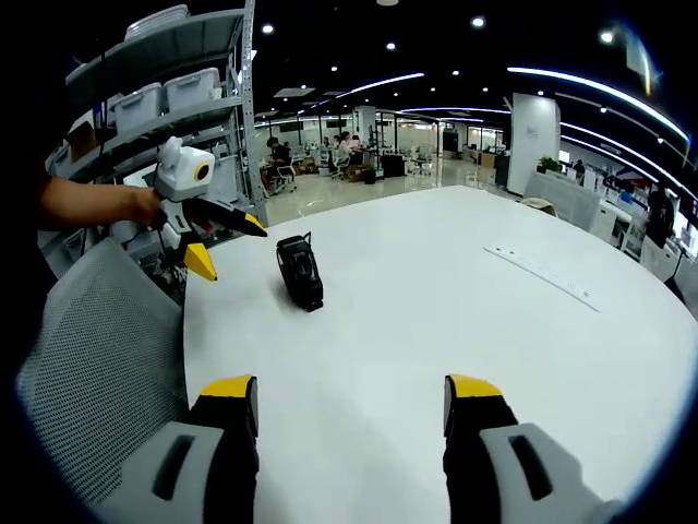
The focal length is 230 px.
How much farther away does pixel <316, 193> sit than pixel <279, 215>? Reply in plain English.
About 0.855 meters.
How much farther away does pixel <413, 260> sit than pixel <336, 366>? Reply in plain English.
About 0.181 meters.
How much farther away does pixel <529, 270> sit than pixel <417, 376>? Reply in plain English.
About 0.145 meters.
Say how far pixel <325, 462> is from pixel <417, 376>. Reply in plain English.
0.127 meters
what depth is pixel <325, 462> at
Reply in plain English.
Somewhere near 0.144 meters.
So how far is pixel <413, 260> from pixel <316, 193>? Reply in plain English.
Around 3.985 meters.
